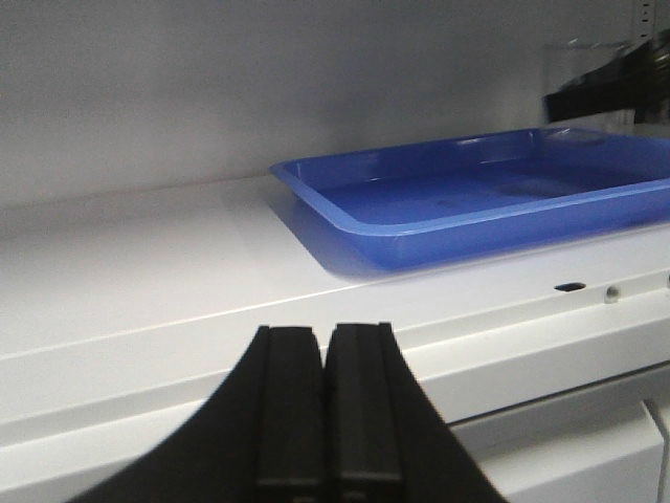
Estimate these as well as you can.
Relative to the camera, pixel (623,158) sits at a depth of 474mm.
Of pixel (501,314) and pixel (629,104), the one with the larger depth is pixel (629,104).
Measured from the camera, pixel (628,362) sits behind pixel (269,423) by 163mm.
The distance of pixel (628,362) from pixel (501,314) is about 61mm.
In camera coordinates, pixel (529,36) has a depth of 678mm.
In this image, the depth of pixel (87,206) is roughly 534mm.
